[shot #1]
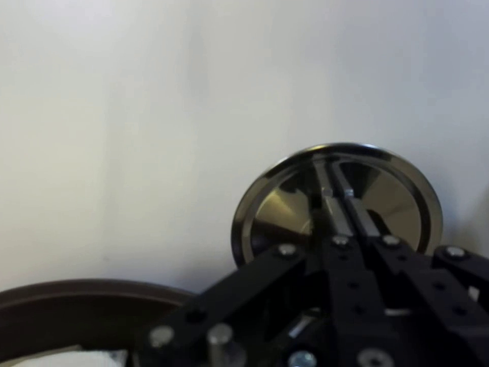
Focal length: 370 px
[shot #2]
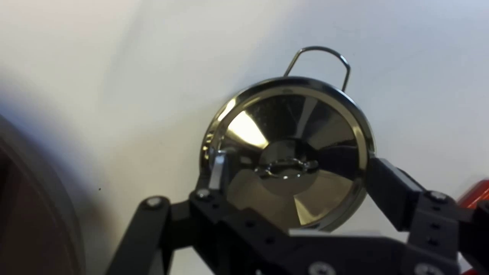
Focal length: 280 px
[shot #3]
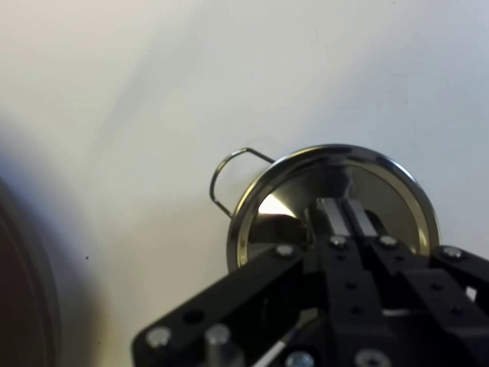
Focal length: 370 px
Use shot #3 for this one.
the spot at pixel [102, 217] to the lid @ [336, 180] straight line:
6.0 inches
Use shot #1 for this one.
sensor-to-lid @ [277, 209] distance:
8.0 inches
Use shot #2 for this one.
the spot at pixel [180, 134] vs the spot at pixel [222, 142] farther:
The spot at pixel [180, 134]
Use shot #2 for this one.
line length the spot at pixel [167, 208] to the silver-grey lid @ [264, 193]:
3.4 inches
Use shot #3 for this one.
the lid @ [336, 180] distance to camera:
7.7 inches
